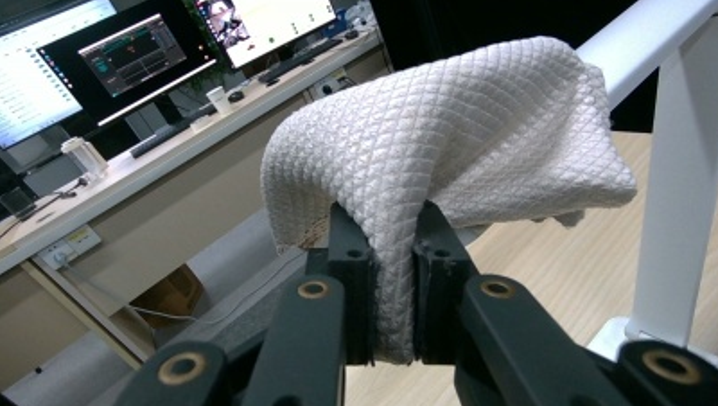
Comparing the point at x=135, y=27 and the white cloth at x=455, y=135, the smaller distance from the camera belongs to the white cloth at x=455, y=135.
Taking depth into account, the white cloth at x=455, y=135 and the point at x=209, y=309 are 198 cm apart.
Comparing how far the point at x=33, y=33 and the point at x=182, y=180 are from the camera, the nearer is the point at x=182, y=180.
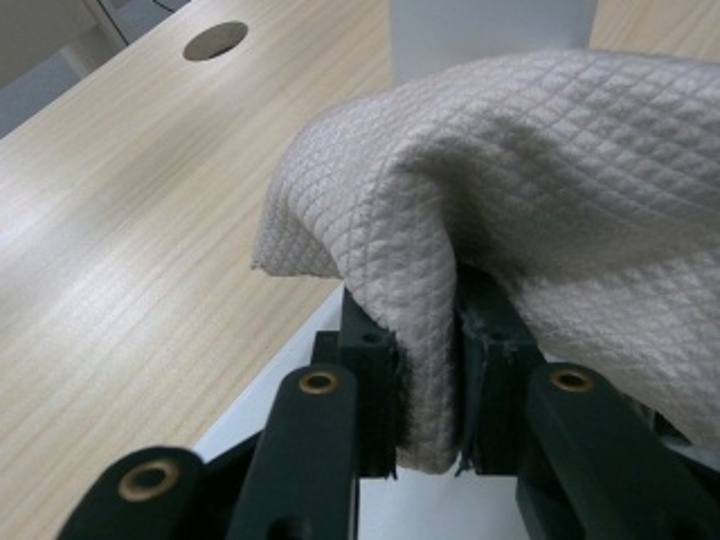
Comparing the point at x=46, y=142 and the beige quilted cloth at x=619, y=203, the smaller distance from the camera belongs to the beige quilted cloth at x=619, y=203.
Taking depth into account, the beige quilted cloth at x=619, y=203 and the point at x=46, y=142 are 36 cm apart.
